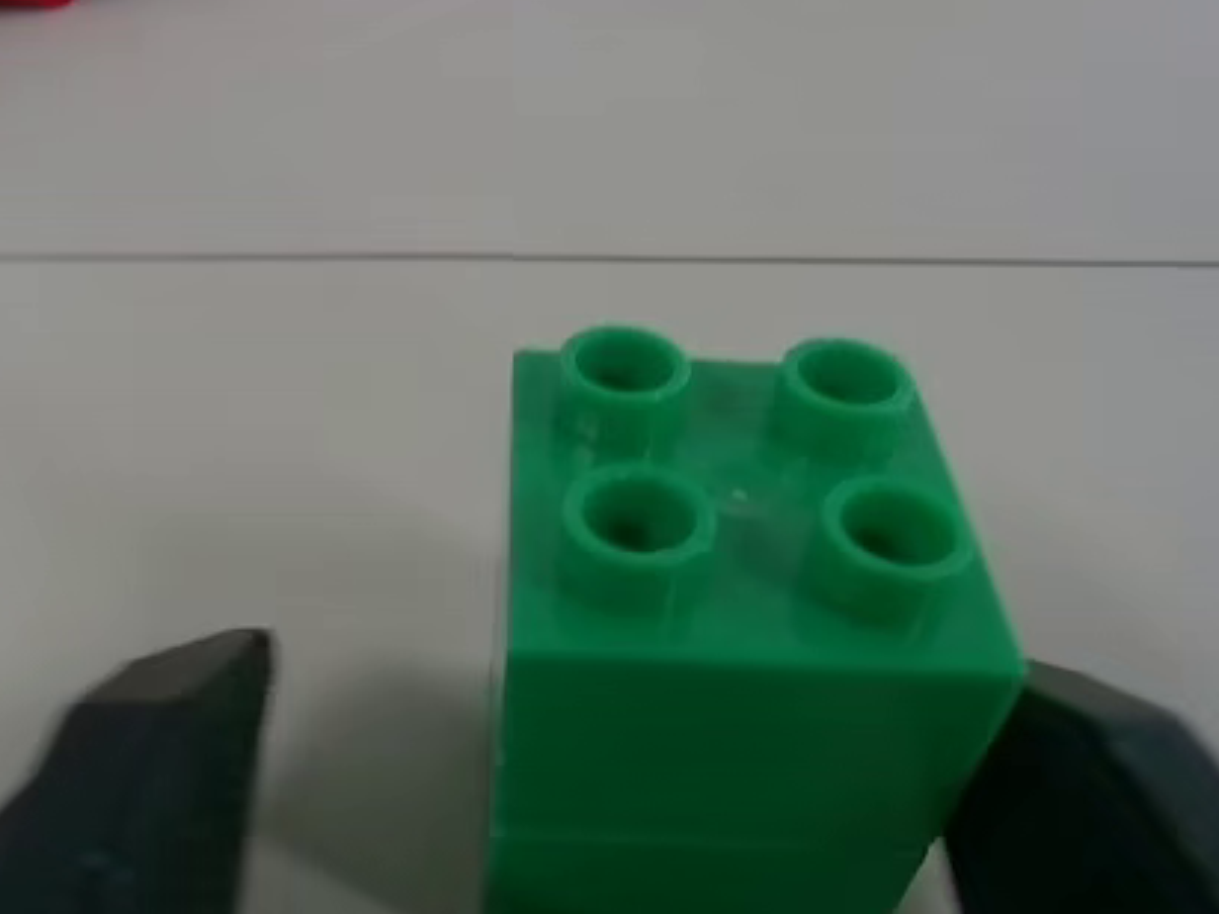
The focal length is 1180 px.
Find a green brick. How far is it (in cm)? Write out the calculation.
Location: (748, 684)
Edges: (504, 637), (1025, 666)
Apparent size = √((1025 − 504)² + (666 − 637)²) = 522 px
Physical size ≈ 3.3 cm
Distance = focal length × physical size ÷ apparent size = 1180 × 3.3 ÷ 522 = 7.5 cm
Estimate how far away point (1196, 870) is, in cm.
6.5
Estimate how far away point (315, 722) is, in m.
0.112
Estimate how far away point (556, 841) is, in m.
0.088
